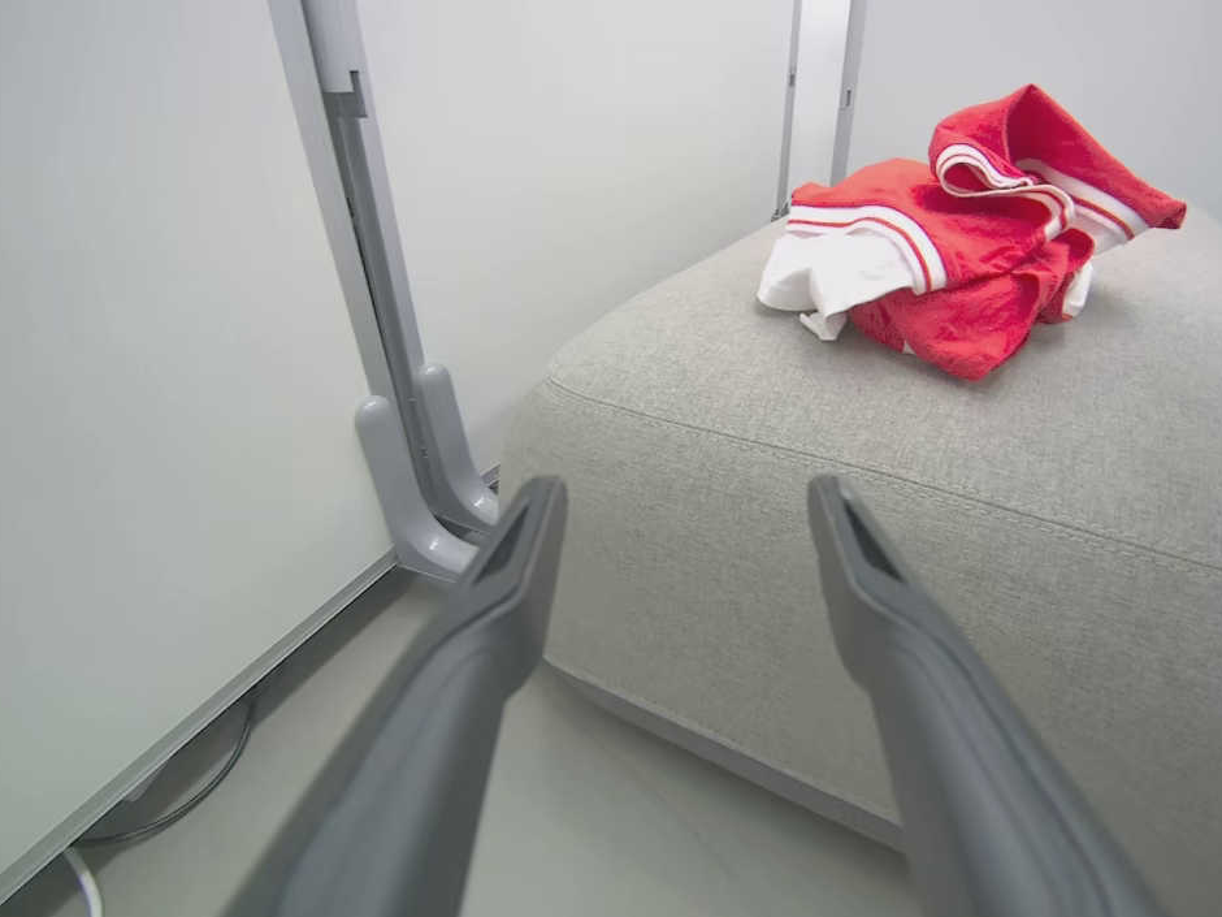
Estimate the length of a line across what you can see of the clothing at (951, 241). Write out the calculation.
Real size: about 20.3 cm
Edges: (813, 335), (1098, 143)
Size in pixels = sqrt((1098 - 813)^2 + (335 - 143)^2) = 344 px
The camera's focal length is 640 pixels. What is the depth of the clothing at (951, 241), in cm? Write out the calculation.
Distance = focal length * real size / size in pixels = 640 * 20.3 / 344 = 37.8 cm
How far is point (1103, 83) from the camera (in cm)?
112.0
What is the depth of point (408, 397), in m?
0.639
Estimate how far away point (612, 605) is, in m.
0.416
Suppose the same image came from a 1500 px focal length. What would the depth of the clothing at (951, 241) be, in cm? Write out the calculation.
Distance = focal length * real size / size in pixels = 1500 * 20.3 / 344 = 88.5 cm
